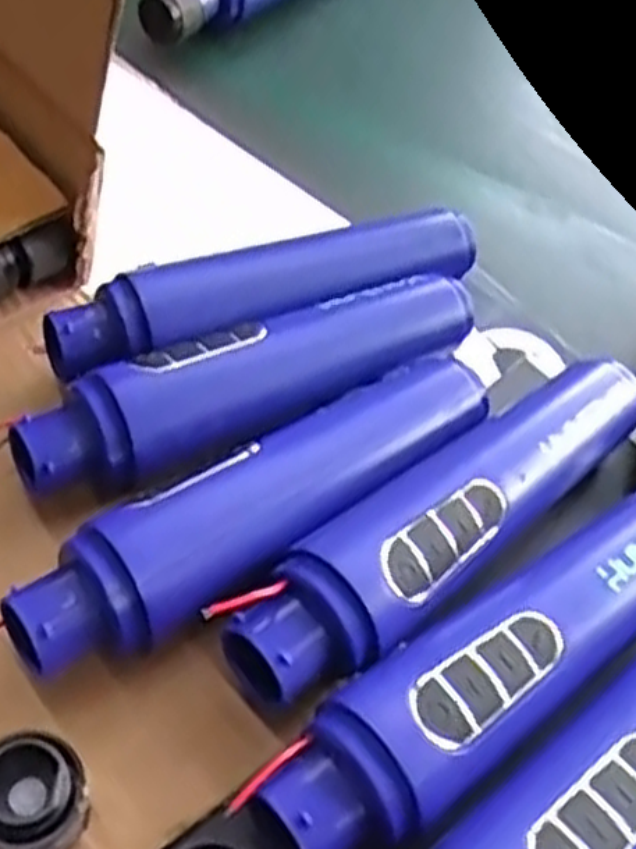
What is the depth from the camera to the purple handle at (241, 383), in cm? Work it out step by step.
Edges: (11, 456), (471, 322)
Real span across the line of sight ≈ 16.5 cm
Apparent span = √((471 − 11)² + (456 − 322)²) = 479 px
Focal length ≈ 1010 px
Depth = focal length × real span / apparent span = 1010 × 16.5 / 479 = 34.8 cm
